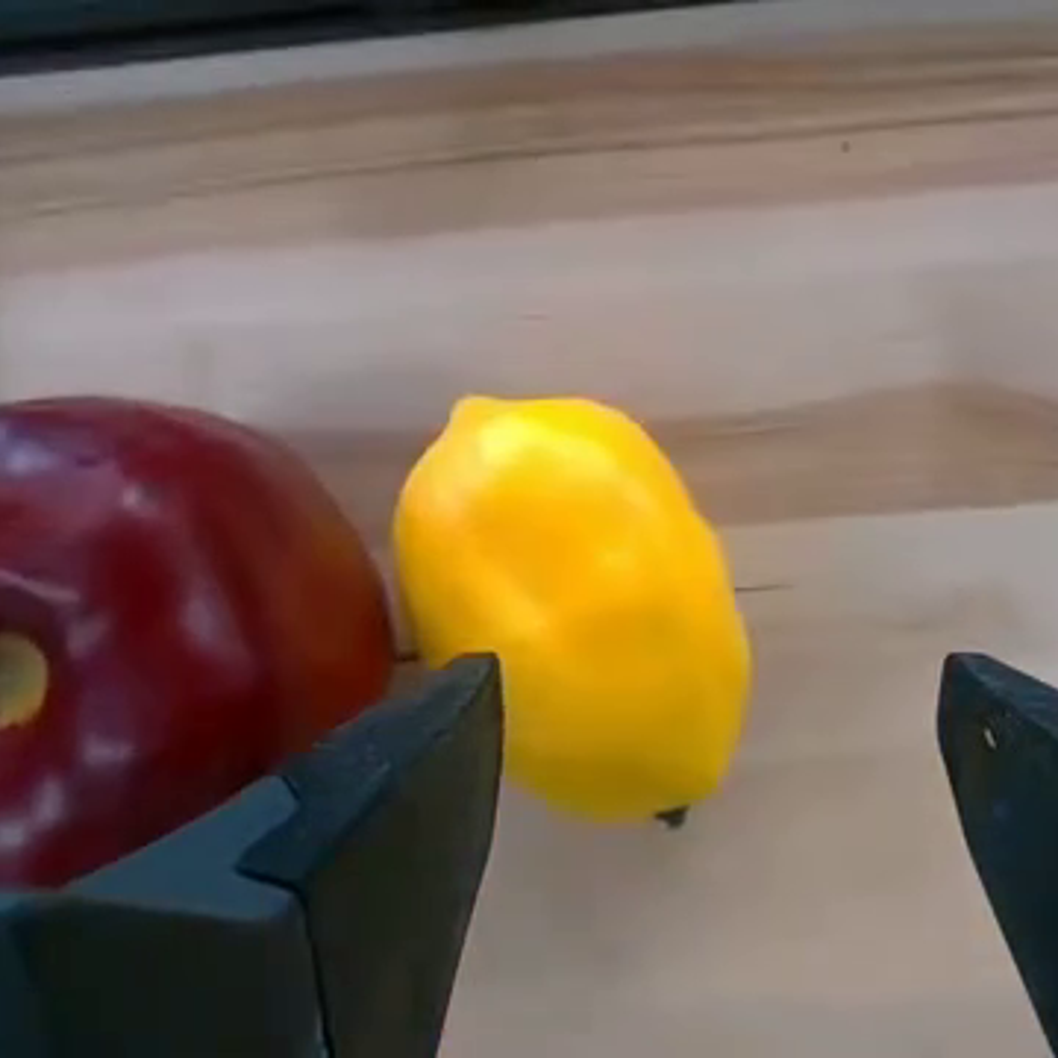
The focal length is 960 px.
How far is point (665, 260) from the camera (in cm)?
17.2
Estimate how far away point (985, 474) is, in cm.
17.1
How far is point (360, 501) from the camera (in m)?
0.175
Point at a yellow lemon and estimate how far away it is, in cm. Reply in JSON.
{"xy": [577, 606], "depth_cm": 13.1}
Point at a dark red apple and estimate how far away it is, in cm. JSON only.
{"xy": [51, 636], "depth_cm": 10.1}
